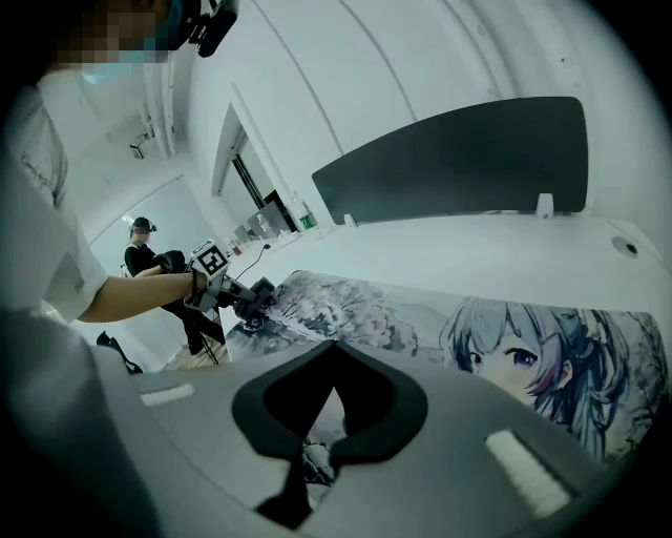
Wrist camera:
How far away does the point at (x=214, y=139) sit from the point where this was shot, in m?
1.014 m

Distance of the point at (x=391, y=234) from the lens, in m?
0.433 m

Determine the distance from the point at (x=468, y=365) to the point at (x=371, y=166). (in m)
0.487 m

